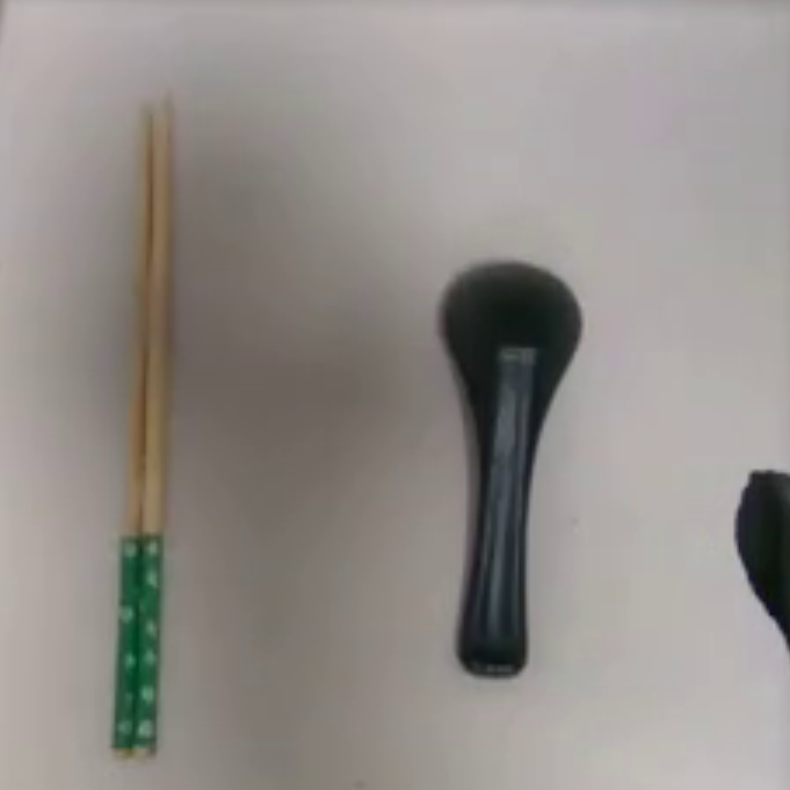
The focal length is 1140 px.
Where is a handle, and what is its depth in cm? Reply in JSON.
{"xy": [492, 635], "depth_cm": 37.1}
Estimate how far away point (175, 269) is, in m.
0.414
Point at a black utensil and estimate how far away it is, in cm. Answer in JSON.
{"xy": [506, 304], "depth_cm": 38.3}
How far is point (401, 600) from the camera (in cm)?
39.2
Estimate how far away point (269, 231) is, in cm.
41.4
